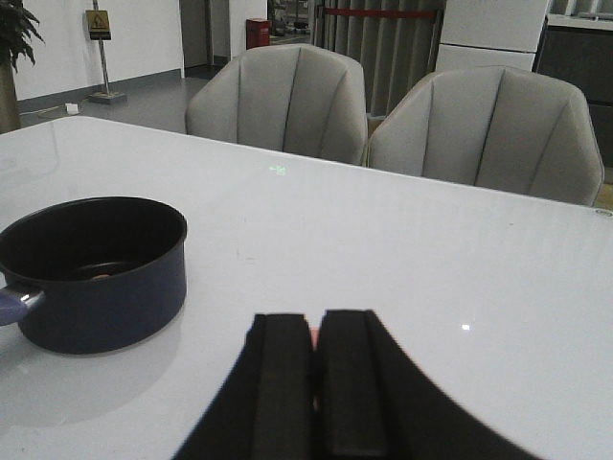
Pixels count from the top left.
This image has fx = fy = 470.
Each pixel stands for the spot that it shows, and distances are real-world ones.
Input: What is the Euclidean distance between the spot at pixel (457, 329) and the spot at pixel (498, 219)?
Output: 302mm
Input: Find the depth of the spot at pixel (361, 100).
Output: 1130mm
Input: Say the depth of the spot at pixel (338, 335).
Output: 98mm
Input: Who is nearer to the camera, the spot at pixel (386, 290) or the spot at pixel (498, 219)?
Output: the spot at pixel (386, 290)
